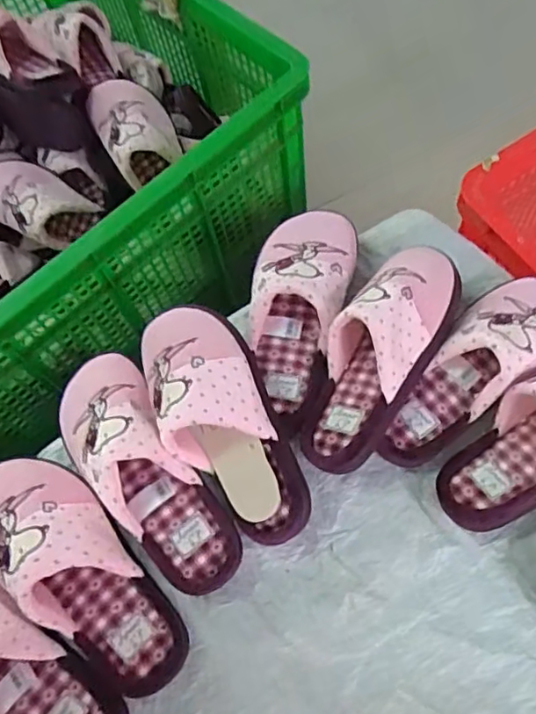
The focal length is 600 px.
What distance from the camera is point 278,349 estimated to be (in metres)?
0.596

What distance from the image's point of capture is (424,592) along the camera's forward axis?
51.8 cm

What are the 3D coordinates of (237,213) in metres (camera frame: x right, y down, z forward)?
(-0.042, -0.209, 0.892)

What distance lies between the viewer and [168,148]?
2.697 feet

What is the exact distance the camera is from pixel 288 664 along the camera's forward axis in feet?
1.667

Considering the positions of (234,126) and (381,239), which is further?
(234,126)

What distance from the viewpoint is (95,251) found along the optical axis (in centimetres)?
70.0

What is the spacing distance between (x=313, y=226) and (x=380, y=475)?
0.860ft

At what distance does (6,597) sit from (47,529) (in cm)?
7.3

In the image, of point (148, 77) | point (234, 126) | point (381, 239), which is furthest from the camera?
point (148, 77)

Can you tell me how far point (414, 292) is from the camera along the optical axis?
1.780 feet

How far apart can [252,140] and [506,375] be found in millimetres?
450

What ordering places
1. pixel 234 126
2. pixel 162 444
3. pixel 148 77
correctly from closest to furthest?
pixel 162 444, pixel 234 126, pixel 148 77

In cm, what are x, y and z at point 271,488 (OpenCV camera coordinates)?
(0.5, 11.7, 52.5)

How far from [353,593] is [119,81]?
72.8 cm

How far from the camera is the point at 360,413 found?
0.539m

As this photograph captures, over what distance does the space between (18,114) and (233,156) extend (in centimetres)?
33.6

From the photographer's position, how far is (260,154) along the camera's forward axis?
2.730 feet

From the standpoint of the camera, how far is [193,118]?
3.068ft

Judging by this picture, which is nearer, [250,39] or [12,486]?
[12,486]

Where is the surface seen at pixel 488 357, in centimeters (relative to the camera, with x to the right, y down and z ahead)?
(21.8, 0.2, 57.3)

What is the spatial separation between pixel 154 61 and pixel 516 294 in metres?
0.739

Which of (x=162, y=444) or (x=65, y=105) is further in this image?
(x=65, y=105)
